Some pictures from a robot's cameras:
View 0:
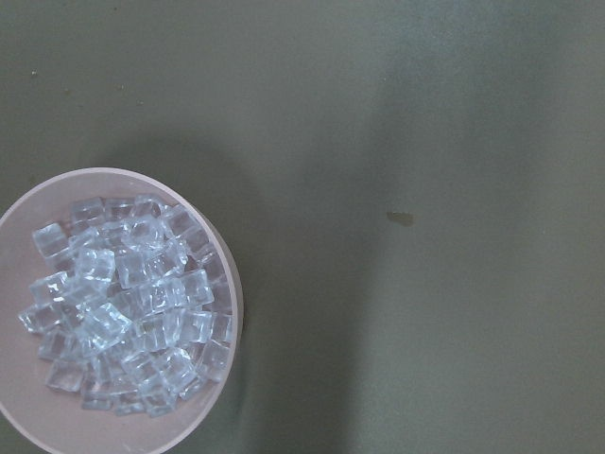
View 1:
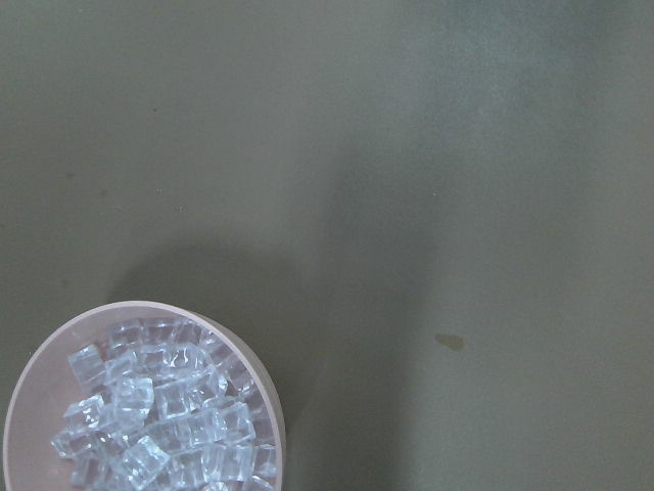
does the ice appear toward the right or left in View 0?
Left.
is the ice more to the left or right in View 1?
Left.
